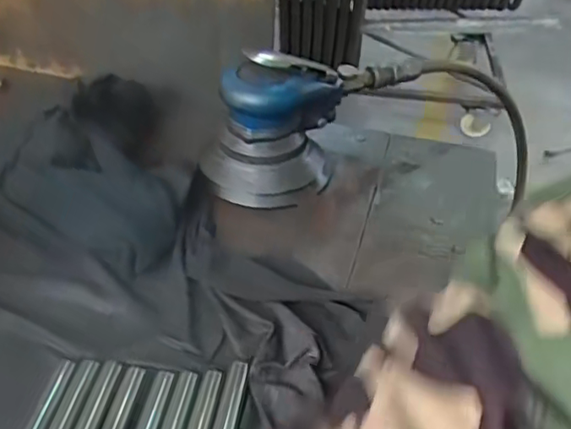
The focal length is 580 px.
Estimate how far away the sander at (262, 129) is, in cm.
48.6
